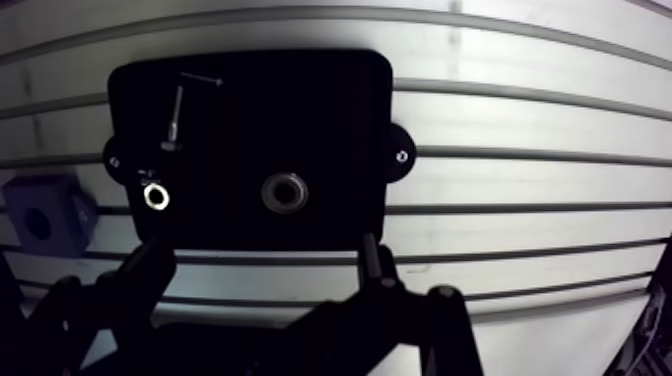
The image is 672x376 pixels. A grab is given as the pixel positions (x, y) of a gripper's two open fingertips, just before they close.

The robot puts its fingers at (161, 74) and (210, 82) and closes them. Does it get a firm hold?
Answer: No

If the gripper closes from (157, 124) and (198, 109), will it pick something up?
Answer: Yes

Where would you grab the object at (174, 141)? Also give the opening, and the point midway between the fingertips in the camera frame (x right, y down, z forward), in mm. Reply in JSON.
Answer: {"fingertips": [[160, 113], [195, 116]], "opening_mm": 27, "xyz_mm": [-110, -60, 253]}

